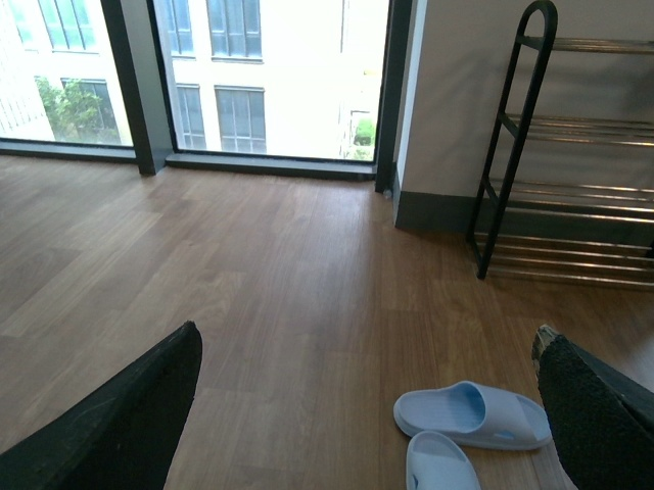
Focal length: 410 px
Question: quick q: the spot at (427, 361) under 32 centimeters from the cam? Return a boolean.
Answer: False

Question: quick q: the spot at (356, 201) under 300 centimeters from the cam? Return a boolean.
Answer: True

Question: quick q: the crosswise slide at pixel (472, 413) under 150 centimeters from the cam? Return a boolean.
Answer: True

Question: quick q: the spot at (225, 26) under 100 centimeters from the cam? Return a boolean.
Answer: False

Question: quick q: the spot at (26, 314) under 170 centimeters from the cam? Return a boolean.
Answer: True

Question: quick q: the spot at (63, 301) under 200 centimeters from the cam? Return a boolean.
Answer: True

